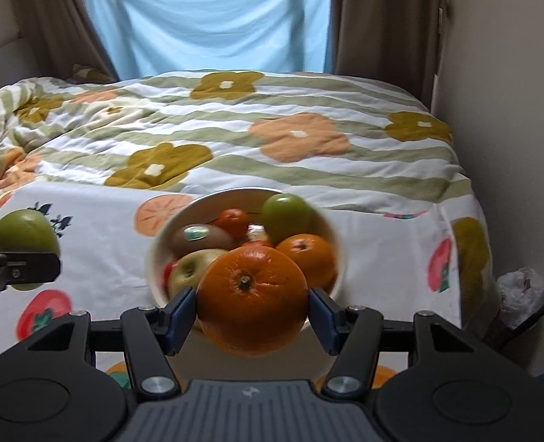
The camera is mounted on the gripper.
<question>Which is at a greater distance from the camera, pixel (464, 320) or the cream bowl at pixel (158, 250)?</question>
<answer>Pixel (464, 320)</answer>
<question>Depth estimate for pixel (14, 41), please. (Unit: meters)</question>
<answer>1.049 m</answer>
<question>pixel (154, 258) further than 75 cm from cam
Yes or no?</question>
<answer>No</answer>
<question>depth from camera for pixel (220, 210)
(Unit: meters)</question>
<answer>0.367 m</answer>
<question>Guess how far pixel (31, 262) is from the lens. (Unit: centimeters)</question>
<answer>12.3 cm</answer>
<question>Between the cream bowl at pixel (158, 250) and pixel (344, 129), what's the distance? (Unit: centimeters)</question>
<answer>73.1 cm</answer>
